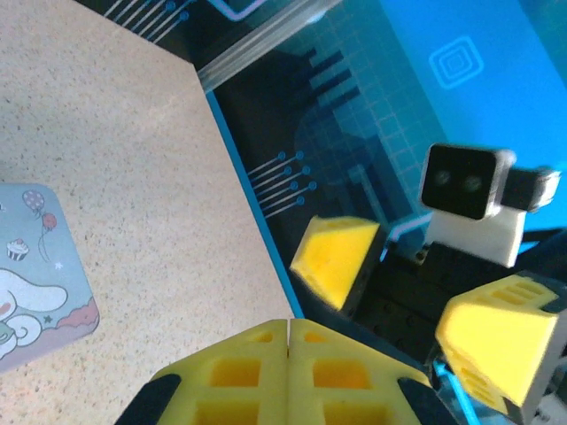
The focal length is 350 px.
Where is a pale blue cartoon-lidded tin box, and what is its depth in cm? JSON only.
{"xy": [48, 307], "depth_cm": 24.8}
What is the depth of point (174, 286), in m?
0.47
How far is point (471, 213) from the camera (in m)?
0.19
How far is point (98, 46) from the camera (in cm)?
52.8
